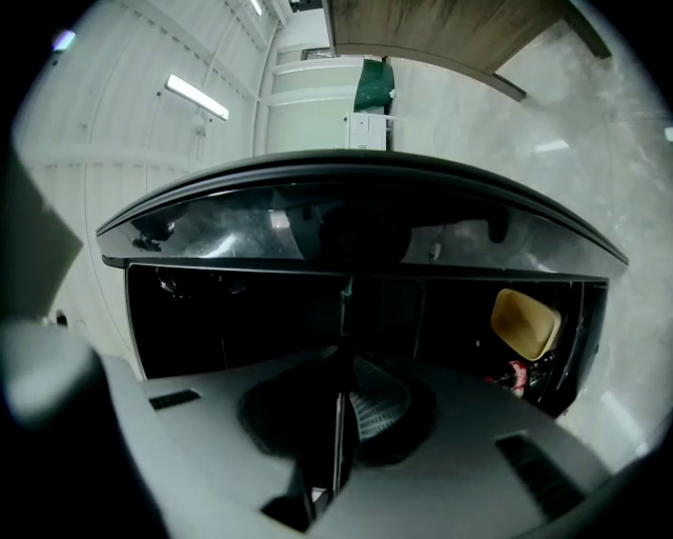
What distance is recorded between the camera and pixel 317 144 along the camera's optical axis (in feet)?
8.277

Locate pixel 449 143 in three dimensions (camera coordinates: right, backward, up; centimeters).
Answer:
(73.8, -80.6, 86.4)

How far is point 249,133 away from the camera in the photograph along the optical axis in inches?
94.32

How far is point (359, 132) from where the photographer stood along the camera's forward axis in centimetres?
207.0

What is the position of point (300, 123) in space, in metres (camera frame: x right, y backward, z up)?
(-0.830, -2.408, 2.821)

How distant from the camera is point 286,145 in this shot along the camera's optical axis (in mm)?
2546

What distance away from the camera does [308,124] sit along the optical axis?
2411 mm

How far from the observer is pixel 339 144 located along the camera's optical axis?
250.5 centimetres

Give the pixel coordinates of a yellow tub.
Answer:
[527,322]

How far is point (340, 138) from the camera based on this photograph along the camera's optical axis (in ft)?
8.095

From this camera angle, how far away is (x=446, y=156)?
0.879 m
